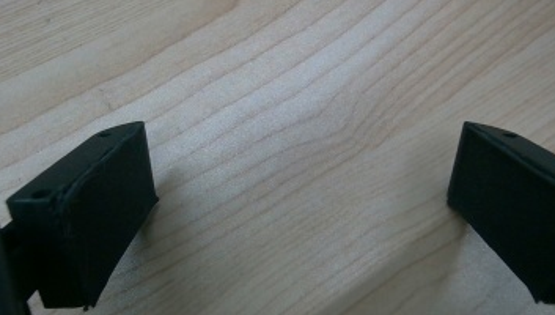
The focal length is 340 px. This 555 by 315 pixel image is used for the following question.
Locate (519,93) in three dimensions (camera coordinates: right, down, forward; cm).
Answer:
(8.3, -2.2, 11.5)

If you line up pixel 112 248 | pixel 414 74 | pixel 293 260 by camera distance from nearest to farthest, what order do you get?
pixel 112 248, pixel 293 260, pixel 414 74

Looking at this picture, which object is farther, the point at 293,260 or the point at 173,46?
the point at 173,46

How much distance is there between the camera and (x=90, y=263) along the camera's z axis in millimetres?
67

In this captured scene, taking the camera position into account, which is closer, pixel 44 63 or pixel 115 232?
pixel 115 232

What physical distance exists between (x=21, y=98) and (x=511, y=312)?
0.160 m

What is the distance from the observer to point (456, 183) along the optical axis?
0.301 feet

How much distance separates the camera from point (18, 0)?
0.419ft

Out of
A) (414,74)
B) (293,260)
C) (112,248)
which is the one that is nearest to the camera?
(112,248)

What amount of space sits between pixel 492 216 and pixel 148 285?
0.088m

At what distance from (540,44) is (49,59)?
0.176 meters

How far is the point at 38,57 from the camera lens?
118 millimetres

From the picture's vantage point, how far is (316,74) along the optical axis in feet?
0.383

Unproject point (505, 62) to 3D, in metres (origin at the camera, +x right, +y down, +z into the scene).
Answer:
(0.082, -0.034, 0.119)

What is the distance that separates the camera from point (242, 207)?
10.0 centimetres

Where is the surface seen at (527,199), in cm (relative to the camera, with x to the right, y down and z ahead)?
(5.1, 0.8, 6.9)

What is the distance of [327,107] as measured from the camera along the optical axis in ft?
0.367

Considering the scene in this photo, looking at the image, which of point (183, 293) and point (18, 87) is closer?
point (183, 293)

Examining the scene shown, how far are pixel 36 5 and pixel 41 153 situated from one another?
2.46 inches

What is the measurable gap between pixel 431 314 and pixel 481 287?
0.053 ft

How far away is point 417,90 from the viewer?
0.377ft

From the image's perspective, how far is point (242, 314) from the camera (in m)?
0.089

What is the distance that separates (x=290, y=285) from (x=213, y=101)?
6.2cm
